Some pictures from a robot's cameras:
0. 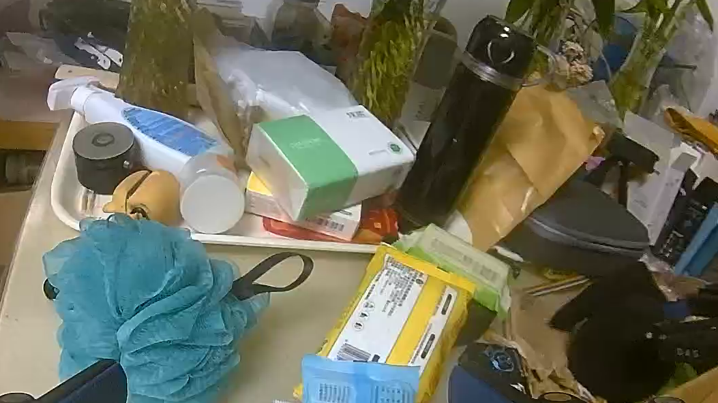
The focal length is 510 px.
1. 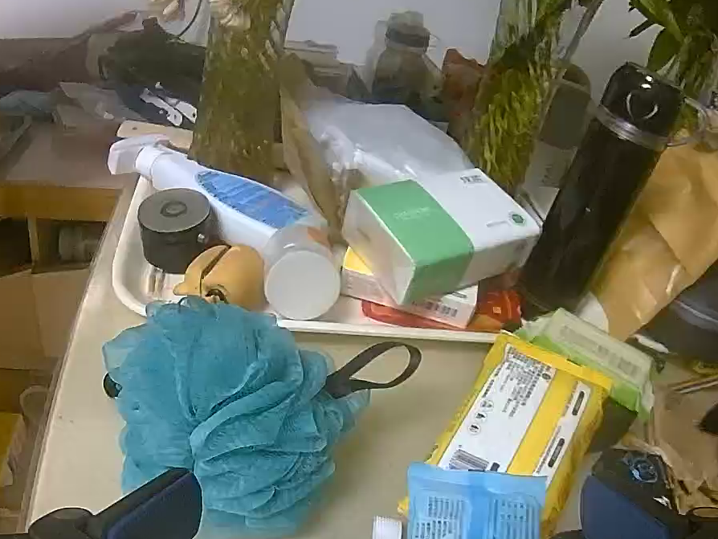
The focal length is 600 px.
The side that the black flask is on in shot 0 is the right.
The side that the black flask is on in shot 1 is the right.
